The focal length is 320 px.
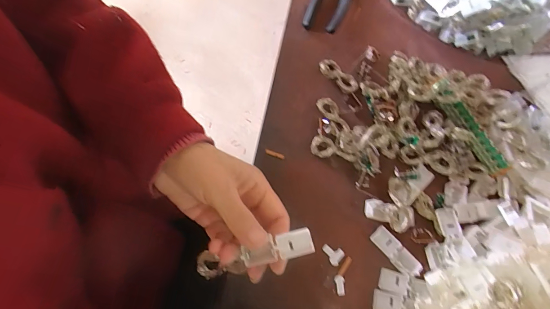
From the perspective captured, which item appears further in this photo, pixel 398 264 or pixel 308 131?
pixel 308 131

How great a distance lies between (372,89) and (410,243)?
18.7 centimetres

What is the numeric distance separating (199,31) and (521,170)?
1189 millimetres

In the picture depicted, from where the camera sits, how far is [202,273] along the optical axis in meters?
0.304

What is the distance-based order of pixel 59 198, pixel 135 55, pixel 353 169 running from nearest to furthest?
pixel 59 198 → pixel 135 55 → pixel 353 169

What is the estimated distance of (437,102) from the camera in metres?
0.374

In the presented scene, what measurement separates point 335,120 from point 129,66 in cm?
22.5

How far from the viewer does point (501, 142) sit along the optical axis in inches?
14.72

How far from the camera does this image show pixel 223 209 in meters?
0.246

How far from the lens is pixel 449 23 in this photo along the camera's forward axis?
1.344ft

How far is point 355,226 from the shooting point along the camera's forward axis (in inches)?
13.49

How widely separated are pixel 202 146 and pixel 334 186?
0.164 metres

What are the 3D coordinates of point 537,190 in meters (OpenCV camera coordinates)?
(0.279, 0.038, 0.340)

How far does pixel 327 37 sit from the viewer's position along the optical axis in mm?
418

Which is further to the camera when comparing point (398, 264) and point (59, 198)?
point (398, 264)

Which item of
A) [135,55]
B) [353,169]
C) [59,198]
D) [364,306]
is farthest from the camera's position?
[353,169]

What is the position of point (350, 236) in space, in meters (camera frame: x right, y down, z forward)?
(0.080, 0.087, 0.339)

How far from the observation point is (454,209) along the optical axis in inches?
13.61

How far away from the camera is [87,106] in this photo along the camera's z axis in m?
0.260

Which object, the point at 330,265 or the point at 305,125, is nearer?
the point at 330,265

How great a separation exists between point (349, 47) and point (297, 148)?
0.160 meters

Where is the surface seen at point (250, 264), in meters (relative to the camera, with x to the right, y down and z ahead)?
(-0.020, 0.087, 0.252)

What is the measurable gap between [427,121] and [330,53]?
14.6cm
